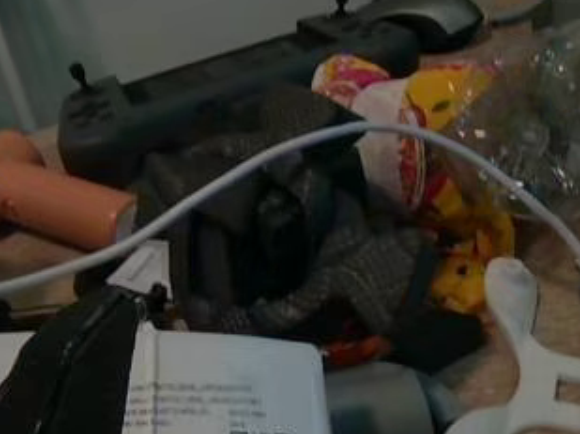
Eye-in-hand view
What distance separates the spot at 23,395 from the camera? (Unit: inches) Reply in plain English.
The camera sees the spot at 23,395 at a depth of 3.1 inches.
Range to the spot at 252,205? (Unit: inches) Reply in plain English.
The distance between the lens and the spot at 252,205 is 9.3 inches.
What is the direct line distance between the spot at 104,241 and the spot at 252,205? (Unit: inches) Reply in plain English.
The straight-line distance between the spot at 104,241 and the spot at 252,205 is 4.1 inches.
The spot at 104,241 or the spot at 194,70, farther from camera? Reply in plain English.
Of the spot at 104,241 and the spot at 194,70, the camera is farther from the spot at 194,70.
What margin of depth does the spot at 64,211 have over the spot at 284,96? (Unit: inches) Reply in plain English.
The extra depth of the spot at 64,211 over the spot at 284,96 is 3.3 inches.
